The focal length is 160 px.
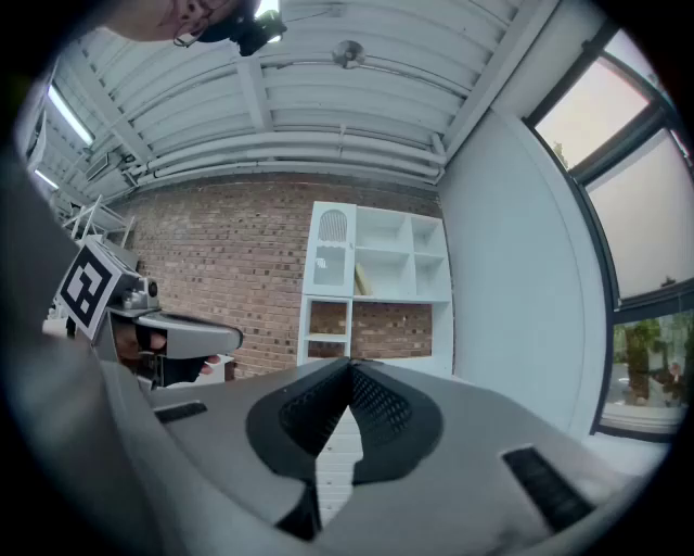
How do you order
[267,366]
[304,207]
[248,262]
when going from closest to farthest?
[267,366]
[248,262]
[304,207]

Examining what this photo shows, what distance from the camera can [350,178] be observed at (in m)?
1.572

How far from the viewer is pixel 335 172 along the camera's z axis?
1.558 metres

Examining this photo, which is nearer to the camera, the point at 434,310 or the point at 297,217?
the point at 434,310

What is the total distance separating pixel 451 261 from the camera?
1403 mm

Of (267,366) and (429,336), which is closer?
(267,366)

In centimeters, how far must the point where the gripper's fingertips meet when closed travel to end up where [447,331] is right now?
121.7

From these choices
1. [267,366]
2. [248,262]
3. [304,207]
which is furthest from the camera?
[304,207]

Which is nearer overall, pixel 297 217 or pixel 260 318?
pixel 260 318

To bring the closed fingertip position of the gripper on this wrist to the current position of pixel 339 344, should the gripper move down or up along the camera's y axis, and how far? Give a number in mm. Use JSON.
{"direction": "down", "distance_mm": 465}

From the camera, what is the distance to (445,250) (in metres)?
1.115

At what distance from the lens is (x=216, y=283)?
118.8 cm

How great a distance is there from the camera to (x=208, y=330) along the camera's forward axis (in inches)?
4.77

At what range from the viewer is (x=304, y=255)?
1333mm

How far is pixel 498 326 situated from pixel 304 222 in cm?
171.9

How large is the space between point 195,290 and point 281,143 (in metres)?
1.553

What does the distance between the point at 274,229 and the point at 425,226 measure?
1.290 m

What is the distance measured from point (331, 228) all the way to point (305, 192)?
2.384 ft

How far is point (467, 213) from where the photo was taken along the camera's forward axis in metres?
1.188

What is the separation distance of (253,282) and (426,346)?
1.557m

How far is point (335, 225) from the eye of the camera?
106.5cm

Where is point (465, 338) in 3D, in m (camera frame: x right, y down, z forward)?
(0.959, 0.508, 1.124)

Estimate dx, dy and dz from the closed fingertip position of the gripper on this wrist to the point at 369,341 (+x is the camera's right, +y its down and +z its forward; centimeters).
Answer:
(17.1, 46.0, 112.0)

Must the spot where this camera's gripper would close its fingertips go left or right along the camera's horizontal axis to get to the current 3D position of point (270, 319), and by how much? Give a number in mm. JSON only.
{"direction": "left", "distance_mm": 601}

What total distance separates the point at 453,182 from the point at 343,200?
113.6 cm

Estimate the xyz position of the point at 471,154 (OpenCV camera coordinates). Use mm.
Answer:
(1102, -1089, 1059)

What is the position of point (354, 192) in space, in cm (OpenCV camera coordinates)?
(5.7, -83.1, 152.7)
